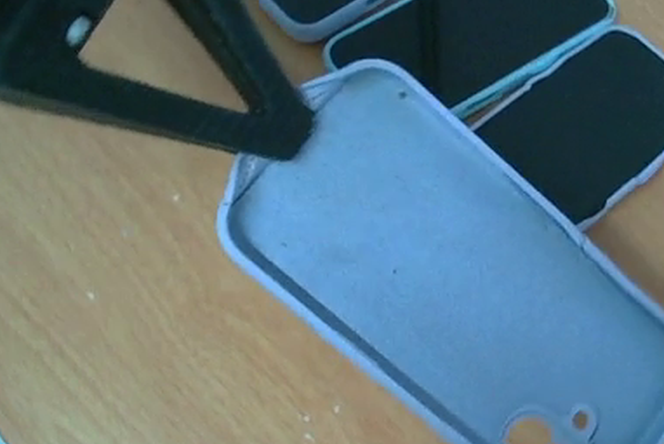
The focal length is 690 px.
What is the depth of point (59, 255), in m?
0.32
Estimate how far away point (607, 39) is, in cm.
36.2
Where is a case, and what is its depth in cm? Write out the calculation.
Pixel: (395, 234)
Endpoints: (384, 385), (541, 199)
Apparent size = sqrt((541 - 384)^2 + (385 - 199)^2) = 243 px
Actual size: about 7.5 cm
Distance from the camera = focal length * actual size / apparent size = 690 * 7.5 / 243 = 21.3 cm
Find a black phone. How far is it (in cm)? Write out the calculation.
Pixel: (597, 124)
Endpoints: (555, 68), (646, 178)
Apparent size = sqrt((646 - 555)^2 + (178 - 68)^2) = 143 px
Actual size: about 7.5 cm
Distance from the camera = focal length * actual size / apparent size = 690 * 7.5 / 143 = 36.2 cm
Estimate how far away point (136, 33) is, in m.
0.37
